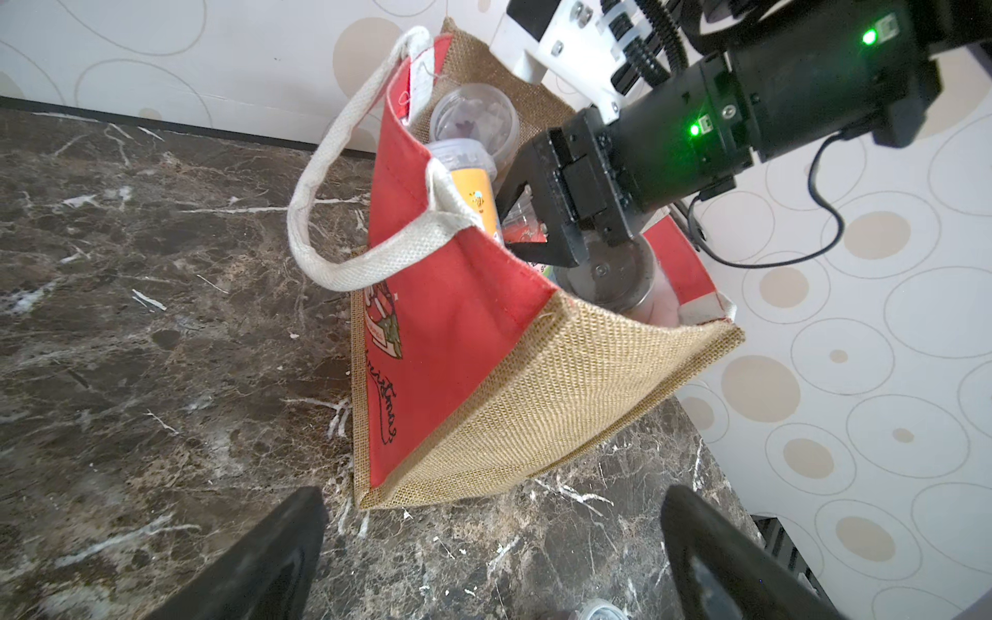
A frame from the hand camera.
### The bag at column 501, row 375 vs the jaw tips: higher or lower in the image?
Higher.

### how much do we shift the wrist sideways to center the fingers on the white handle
32 mm to the left.

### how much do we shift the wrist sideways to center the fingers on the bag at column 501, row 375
4 mm to the right.

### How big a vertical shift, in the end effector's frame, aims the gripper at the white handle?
43 mm up.

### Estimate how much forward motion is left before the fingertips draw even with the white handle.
94 mm.

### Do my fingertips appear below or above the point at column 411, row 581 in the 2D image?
Above.

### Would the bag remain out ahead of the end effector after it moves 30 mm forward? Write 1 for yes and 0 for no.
1

